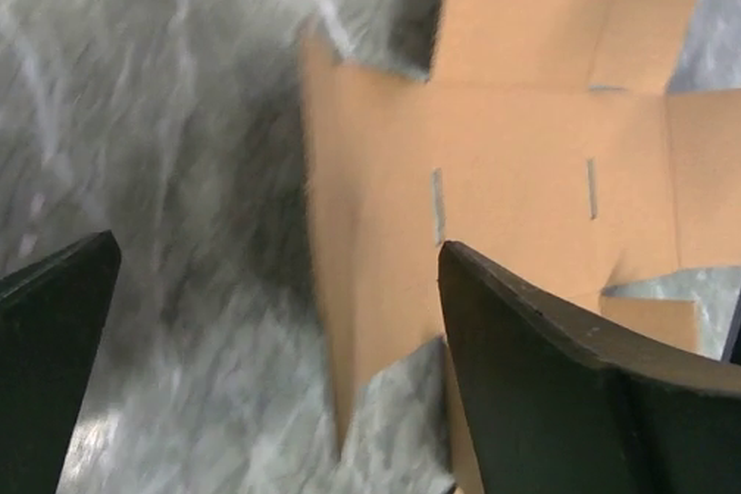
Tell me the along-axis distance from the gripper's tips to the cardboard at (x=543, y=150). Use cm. 10.1cm
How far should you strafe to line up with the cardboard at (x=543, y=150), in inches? right: 4.6in
